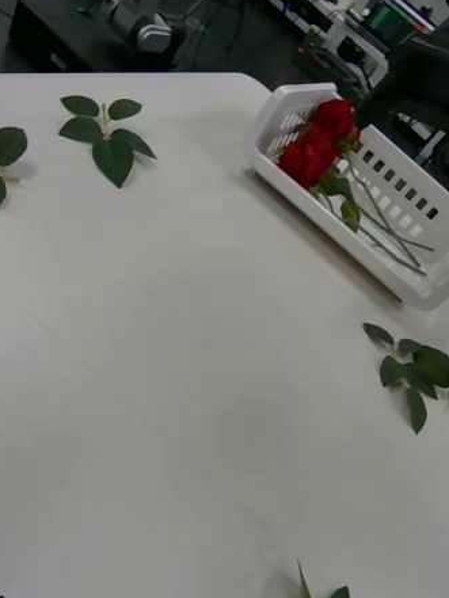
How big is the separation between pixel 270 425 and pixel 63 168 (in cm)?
33.1

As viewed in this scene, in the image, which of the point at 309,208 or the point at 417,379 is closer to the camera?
the point at 417,379

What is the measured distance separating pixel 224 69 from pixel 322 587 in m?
3.65

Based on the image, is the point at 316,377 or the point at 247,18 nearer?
the point at 316,377

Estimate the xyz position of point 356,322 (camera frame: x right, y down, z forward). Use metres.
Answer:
(0.165, 0.029, 0.661)

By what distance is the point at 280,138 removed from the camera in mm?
844

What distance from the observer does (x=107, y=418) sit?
37.2 cm

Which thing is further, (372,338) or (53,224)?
(372,338)

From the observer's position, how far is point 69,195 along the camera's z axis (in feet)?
1.74

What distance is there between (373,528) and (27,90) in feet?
1.92

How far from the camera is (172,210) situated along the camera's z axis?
612 mm

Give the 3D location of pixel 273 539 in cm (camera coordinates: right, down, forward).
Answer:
(3.5, 17.4, 36.9)

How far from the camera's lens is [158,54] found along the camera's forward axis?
261.1 centimetres

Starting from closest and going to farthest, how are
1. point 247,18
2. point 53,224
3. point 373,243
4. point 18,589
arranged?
point 18,589
point 53,224
point 373,243
point 247,18

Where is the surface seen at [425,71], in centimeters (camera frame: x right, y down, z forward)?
(16.7, -18.8, 44.9)

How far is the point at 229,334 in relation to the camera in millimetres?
510

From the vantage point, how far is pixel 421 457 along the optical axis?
20.99 inches

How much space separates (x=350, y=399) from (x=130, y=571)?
307mm

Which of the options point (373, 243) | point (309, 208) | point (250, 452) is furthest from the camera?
point (373, 243)

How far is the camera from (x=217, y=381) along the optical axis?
455 mm

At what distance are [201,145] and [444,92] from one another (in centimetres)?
39.8

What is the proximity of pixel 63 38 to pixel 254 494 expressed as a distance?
2.31 m

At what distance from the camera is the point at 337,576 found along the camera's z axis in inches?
14.69
